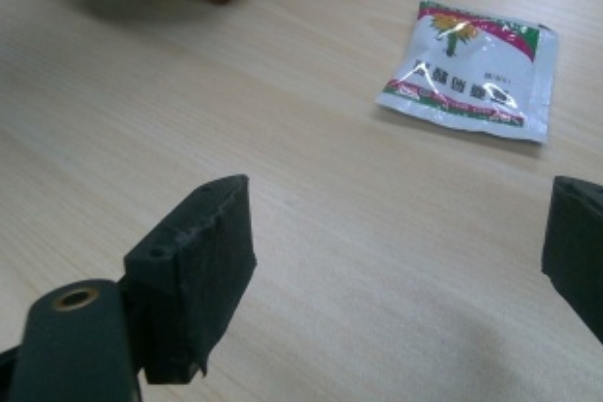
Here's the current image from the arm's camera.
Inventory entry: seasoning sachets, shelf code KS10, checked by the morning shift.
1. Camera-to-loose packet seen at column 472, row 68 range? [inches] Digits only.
7.3
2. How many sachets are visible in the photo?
One
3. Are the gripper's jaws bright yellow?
No, they are black.
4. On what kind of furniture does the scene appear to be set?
Table
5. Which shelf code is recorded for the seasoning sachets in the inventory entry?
The recorded shelf code is KS10.
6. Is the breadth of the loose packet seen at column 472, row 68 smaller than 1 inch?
No
